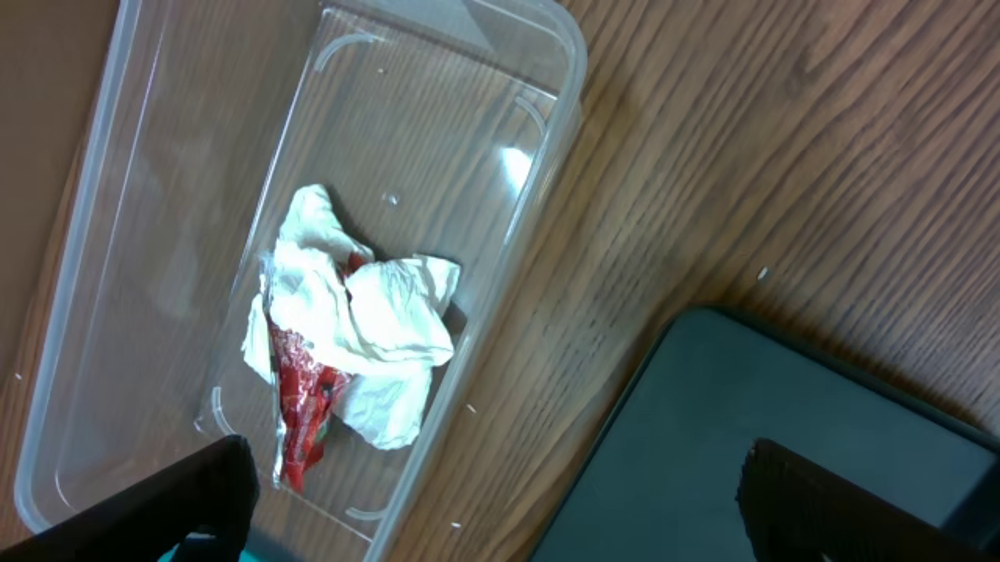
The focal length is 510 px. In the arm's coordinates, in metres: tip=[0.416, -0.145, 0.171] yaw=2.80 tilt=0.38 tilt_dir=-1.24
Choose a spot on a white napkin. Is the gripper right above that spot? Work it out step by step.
White napkin: pixel (377, 336)
Spot straight below the gripper: (580, 302)
Error right in the image ≈ -0.099 m
Error up in the image ≈ -0.016 m
Image right, in the arm's axes = (cos(yaw), sin(yaw)) = (cos(2.80), sin(2.80)) = (-0.942, 0.335)
Image up, in the arm's axes = (-sin(yaw), cos(yaw)) = (-0.335, -0.942)
Move = error right × image right + error up × image up = -0.099 × (-0.942, 0.335) + (-0.016) × (-0.335, -0.942) = (0.099, -0.018) m
Goal = tip + move = (0.416, -0.145) + (0.099, -0.018) = (0.515, -0.163) m
Distance to move = √(0.099² + (-0.018)²) = 0.101 m
Lined up (within 0.02 m)? 0.101 ≥ 0.02, so no
